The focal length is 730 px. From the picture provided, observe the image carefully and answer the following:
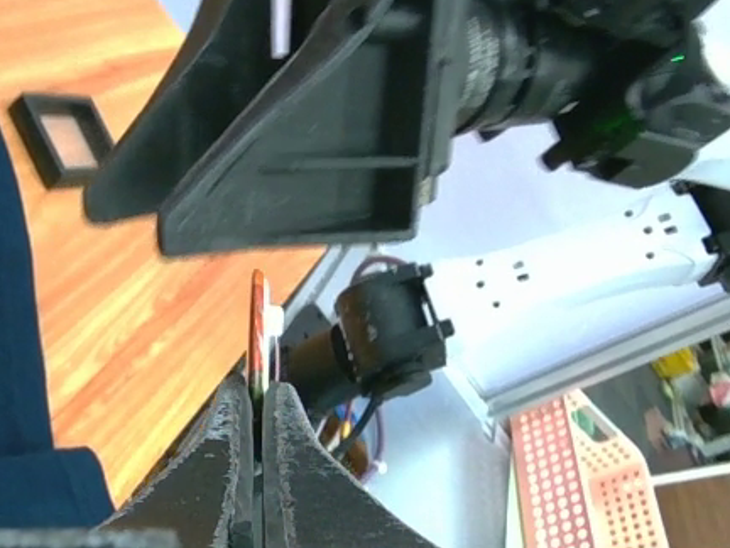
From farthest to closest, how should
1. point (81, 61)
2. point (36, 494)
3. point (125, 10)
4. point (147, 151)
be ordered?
point (125, 10) > point (81, 61) > point (36, 494) > point (147, 151)

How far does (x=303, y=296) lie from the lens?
27.76 inches

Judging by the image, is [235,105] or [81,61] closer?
[235,105]

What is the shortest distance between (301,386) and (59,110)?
0.285 metres

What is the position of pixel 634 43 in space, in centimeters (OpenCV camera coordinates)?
(10.0, -8.7, 29.7)

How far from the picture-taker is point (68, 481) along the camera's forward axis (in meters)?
0.362

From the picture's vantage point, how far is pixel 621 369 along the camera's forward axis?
85.9cm

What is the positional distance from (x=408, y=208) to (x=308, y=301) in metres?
0.487

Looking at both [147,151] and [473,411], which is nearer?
[147,151]

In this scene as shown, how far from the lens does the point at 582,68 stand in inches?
11.61

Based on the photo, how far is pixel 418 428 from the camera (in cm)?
76.7

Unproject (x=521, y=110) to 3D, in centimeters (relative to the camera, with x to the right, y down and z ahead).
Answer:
(5.6, -6.0, 28.1)

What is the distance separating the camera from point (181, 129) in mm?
231

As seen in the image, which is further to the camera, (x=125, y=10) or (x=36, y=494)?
(x=125, y=10)

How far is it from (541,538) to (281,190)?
0.708 meters

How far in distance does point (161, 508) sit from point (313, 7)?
0.199 meters

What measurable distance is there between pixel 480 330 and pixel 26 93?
1.211 ft

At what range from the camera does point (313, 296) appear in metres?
0.717

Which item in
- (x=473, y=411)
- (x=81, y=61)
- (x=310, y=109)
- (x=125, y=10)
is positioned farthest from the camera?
(x=473, y=411)

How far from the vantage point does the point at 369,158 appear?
21.6cm

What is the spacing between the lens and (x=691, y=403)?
5.103 m

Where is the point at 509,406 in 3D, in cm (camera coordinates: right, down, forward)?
(17.2, 16.3, 91.6)

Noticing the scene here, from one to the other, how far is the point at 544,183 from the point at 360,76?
63.6 centimetres
